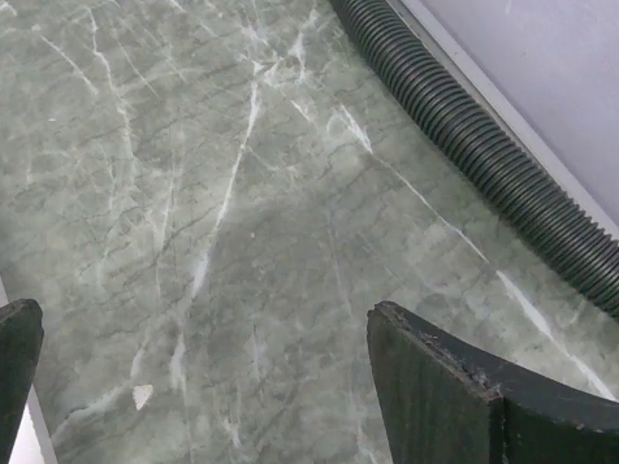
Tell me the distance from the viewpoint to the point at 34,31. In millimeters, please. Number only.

295

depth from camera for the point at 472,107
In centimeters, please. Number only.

26.5

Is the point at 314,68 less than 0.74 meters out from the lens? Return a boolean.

True

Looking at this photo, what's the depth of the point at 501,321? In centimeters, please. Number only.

24.1

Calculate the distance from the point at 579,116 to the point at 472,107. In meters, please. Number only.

0.073

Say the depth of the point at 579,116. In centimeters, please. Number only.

30.4

